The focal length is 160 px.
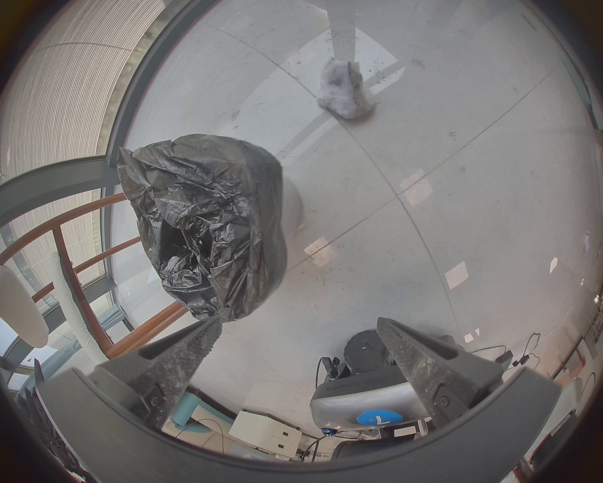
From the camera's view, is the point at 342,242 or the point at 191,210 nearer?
the point at 191,210

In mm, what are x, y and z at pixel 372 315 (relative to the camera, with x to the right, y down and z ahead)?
(205, 212, 419)

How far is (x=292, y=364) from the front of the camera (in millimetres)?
600

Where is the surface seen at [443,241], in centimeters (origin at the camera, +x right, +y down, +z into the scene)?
(33.3, 0.0, 30.6)

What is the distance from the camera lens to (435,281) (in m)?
0.342

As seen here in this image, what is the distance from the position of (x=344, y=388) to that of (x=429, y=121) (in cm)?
58.9

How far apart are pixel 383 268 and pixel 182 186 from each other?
1.332 ft

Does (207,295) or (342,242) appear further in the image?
(342,242)

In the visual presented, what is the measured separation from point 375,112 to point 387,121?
1.23 inches

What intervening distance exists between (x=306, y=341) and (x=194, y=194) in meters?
0.572

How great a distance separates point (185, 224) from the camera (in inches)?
4.74

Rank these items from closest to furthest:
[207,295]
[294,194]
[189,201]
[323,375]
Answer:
[189,201]
[207,295]
[294,194]
[323,375]

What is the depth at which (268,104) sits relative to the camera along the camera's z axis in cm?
29.4

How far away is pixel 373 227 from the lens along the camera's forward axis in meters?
0.340

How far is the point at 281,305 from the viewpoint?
1.579ft

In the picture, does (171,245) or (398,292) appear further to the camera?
(398,292)

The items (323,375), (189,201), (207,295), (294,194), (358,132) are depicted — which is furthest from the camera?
(323,375)

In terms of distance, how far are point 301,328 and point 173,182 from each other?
0.526 meters

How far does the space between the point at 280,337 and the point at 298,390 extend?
0.507 m

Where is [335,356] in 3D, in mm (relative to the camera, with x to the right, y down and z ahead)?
(123, 420, 513)

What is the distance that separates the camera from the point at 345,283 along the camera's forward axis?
403mm

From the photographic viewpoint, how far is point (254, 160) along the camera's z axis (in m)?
0.121

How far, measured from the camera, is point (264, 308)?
0.508m
